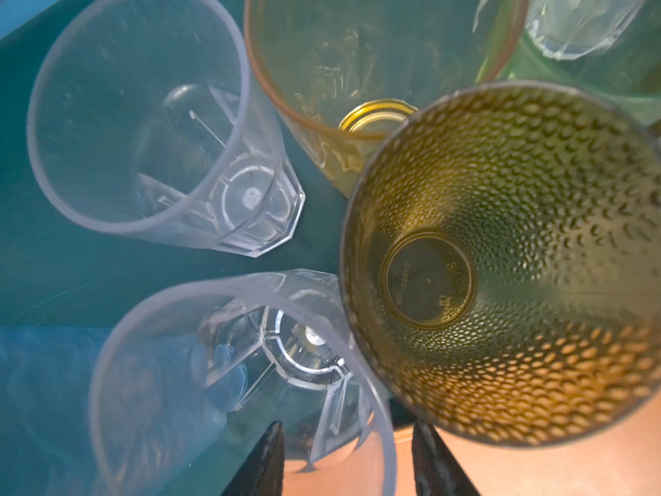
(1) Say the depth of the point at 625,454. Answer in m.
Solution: 0.116
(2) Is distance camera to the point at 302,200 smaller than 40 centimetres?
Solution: Yes
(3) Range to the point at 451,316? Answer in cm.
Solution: 14.0
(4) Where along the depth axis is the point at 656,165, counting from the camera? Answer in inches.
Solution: 2.4
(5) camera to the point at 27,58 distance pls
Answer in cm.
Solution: 25.4
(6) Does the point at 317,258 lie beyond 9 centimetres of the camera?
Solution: Yes
